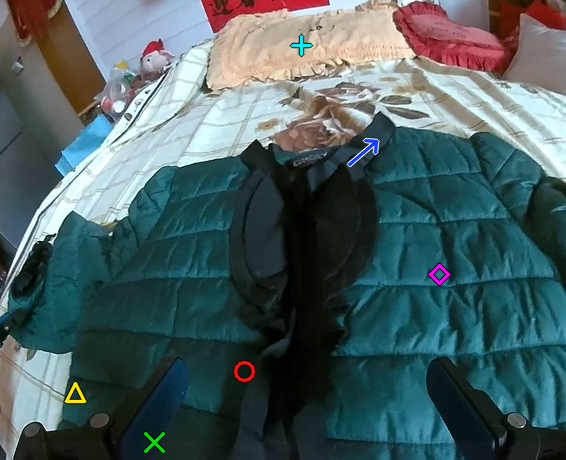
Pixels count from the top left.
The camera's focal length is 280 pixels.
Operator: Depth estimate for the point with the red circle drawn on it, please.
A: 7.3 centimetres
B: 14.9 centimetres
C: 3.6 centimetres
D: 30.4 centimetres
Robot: B
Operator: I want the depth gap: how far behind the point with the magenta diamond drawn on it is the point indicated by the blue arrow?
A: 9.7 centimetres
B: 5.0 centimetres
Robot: A
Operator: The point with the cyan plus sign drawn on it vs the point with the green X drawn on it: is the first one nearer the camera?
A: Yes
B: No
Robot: B
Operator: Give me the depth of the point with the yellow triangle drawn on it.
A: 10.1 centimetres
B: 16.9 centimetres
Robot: B
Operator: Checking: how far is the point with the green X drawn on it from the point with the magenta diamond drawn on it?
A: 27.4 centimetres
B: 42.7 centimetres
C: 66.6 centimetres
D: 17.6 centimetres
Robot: D
